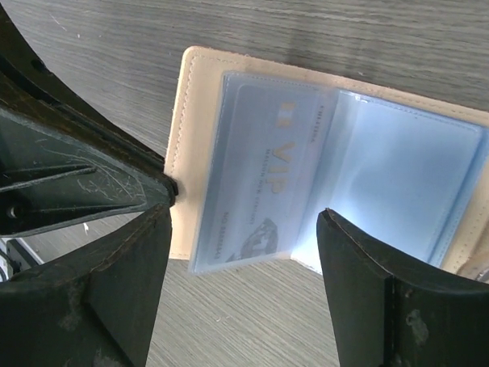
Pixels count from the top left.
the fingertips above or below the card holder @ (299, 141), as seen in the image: below
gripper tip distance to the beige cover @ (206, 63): 6.3 centimetres
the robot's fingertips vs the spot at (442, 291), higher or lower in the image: higher
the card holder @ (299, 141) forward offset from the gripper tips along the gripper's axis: 3.6 centimetres
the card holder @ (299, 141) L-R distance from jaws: right by 2.6 centimetres
